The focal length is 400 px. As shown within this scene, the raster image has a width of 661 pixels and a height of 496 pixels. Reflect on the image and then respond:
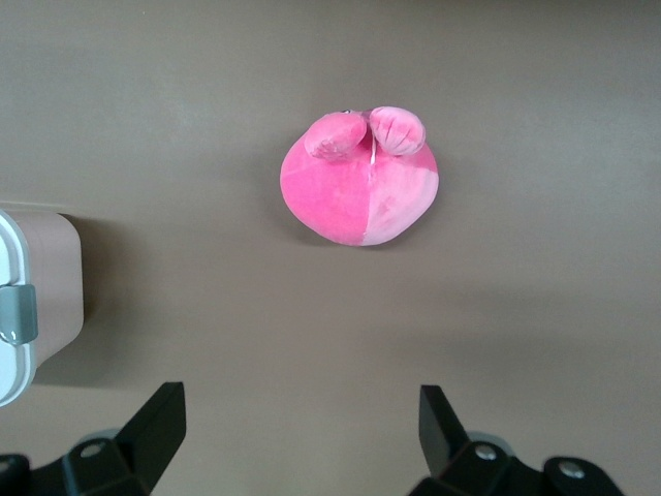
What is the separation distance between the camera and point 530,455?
1.984 ft

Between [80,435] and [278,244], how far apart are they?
17.19 inches

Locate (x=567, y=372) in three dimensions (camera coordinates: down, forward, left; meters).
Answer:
(0.181, 0.583, -0.345)

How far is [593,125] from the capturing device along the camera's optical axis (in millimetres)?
528

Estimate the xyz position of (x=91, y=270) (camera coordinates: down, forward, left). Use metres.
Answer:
(0.030, 0.573, 0.349)

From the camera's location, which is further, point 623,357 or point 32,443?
point 32,443

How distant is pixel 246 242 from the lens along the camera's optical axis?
1.843 ft

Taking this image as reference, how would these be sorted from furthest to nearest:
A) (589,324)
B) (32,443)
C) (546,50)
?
(32,443) > (589,324) > (546,50)

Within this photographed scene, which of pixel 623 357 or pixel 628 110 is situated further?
pixel 623 357

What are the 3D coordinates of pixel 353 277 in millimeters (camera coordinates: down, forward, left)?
(39, 567, -29)

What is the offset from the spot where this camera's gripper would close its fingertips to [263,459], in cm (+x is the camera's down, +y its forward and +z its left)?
(26.5, 45.2, 9.7)

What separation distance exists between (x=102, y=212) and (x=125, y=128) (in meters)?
0.121

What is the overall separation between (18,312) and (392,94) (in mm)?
508

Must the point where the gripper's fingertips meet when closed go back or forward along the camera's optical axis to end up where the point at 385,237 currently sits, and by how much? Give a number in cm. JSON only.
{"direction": "forward", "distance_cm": 29.1}

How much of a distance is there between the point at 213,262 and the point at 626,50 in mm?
618

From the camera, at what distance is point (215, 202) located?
1.817 feet

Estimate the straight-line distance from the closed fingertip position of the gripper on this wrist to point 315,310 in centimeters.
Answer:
41.3

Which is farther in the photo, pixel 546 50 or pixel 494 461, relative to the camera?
pixel 546 50

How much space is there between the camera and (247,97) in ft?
1.742

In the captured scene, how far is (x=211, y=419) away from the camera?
1.990 feet

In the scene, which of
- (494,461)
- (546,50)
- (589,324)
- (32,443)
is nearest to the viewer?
(494,461)

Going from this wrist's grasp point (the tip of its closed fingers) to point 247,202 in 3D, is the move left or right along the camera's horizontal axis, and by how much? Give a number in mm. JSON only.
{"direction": "left", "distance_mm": 108}

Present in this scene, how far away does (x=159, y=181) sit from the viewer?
1.807ft

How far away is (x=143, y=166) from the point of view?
0.548m

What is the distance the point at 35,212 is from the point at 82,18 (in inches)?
10.36

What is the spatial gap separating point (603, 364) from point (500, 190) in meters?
0.302

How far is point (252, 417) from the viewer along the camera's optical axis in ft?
1.984
